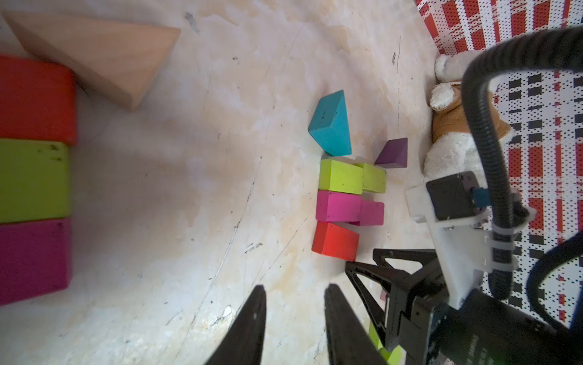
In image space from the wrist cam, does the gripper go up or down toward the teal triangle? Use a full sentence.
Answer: Aiming the end effector at the teal triangle requires, in the camera image, a move up.
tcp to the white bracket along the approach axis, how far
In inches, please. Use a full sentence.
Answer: For the fingertips to be even with the white bracket, the arm must advance 2.3 in.
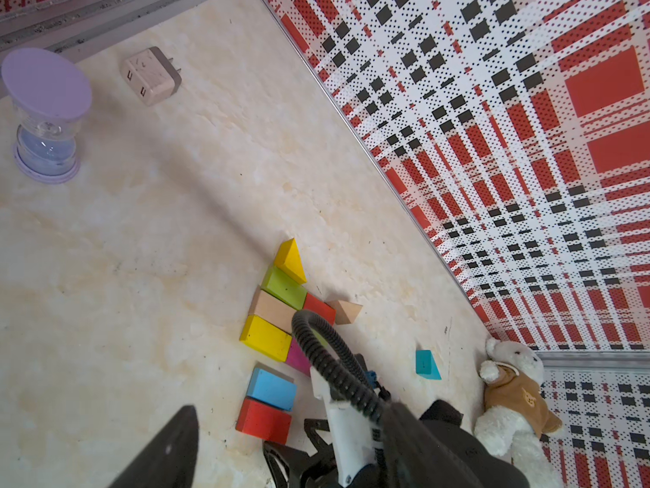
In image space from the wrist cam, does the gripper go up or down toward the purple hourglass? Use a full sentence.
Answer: Aiming the end effector at the purple hourglass requires, in the camera image, a move up.
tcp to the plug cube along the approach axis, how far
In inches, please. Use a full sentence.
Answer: For the fingertips to be even with the plug cube, the arm must advance 11.4 in.
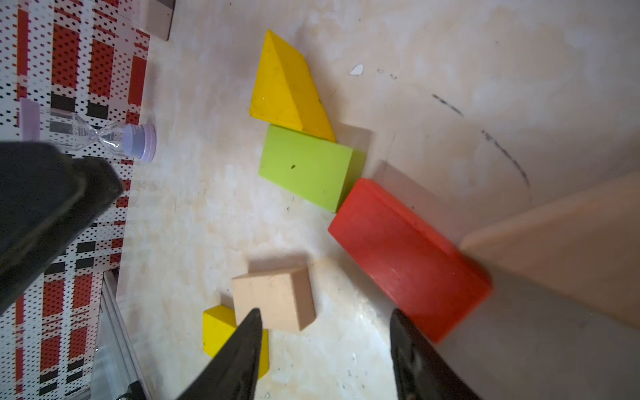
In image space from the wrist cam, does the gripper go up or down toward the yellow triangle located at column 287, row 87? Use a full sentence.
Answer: Aiming the end effector at the yellow triangle located at column 287, row 87 requires, in the camera image, a move up.
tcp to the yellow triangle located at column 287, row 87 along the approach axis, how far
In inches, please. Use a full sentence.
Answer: For the fingertips to be even with the yellow triangle located at column 287, row 87, the arm must advance 2.0 in.
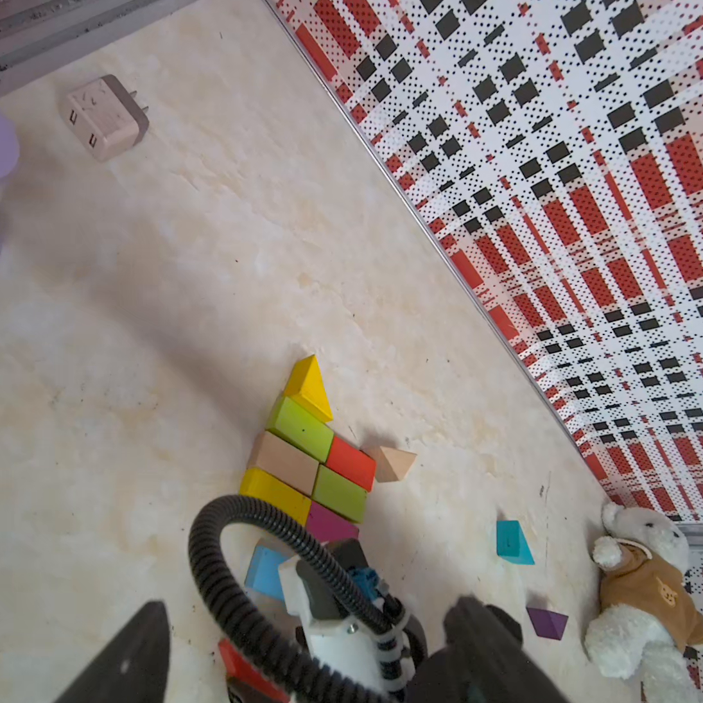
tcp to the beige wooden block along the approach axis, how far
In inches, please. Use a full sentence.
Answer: For the fingertips to be even with the beige wooden block, the arm must advance 8.9 in.
